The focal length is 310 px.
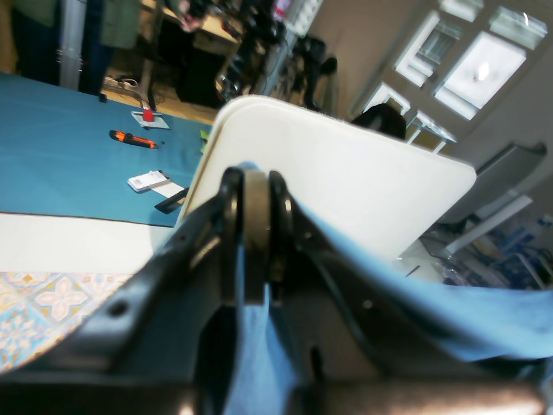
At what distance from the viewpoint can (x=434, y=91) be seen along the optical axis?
2.78 m

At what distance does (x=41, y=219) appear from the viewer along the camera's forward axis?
0.68 m

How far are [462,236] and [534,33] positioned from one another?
5.524ft

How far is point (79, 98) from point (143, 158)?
40.3cm

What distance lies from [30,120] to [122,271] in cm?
64.5

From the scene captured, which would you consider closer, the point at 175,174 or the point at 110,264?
the point at 110,264

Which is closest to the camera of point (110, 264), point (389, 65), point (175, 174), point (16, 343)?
point (16, 343)

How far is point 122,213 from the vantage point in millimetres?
797

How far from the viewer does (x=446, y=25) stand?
2761 mm

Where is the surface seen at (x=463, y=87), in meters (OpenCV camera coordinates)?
(1.457, -0.937, 2.559)

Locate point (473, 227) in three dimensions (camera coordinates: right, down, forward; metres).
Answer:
(0.886, 0.093, 1.474)

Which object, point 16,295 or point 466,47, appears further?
point 466,47

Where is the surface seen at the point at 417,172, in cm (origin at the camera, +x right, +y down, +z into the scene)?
(32.6, -8.2, 75.5)

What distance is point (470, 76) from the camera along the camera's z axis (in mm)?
2529

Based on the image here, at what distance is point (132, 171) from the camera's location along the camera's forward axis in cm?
94.0

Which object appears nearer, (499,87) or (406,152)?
(406,152)

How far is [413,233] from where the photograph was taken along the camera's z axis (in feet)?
3.18

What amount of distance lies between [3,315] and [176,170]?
0.63m

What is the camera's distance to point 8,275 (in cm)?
56.0

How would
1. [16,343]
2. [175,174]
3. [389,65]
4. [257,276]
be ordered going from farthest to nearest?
[389,65]
[175,174]
[16,343]
[257,276]

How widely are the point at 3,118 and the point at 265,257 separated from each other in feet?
3.80

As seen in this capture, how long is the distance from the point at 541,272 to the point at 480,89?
1485 mm

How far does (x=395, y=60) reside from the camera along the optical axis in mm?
3138
